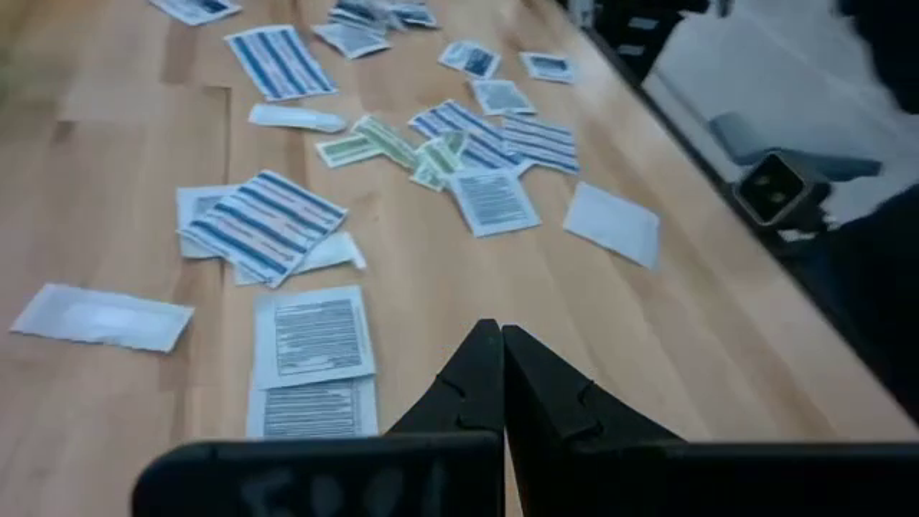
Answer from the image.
**Picture-wise, does getting the striped packet seen at (282, 66) to the text-printed packet seen at (313, 349) require moving it down or up?
Options: up | down**
down

**Using the small packet seen at (72, 313) as the anchor, say whether the striped packet seen at (282, 66) is right or left of it in the image.
Options: right | left**
right

**The text-printed packet seen at (313, 349) is where the small packet seen at (72, 313) has to end up. Which way does it move, left or right?
Options: right | left**
right

**Quick check: is the text-printed packet seen at (313, 349) less than 0.08 m wide?
Options: No | Yes**
Yes

**Image-space vertical direction needed to move the striped packet seen at (282, 66) onto the small packet seen at (72, 313): up or down?
Options: up | down**
down

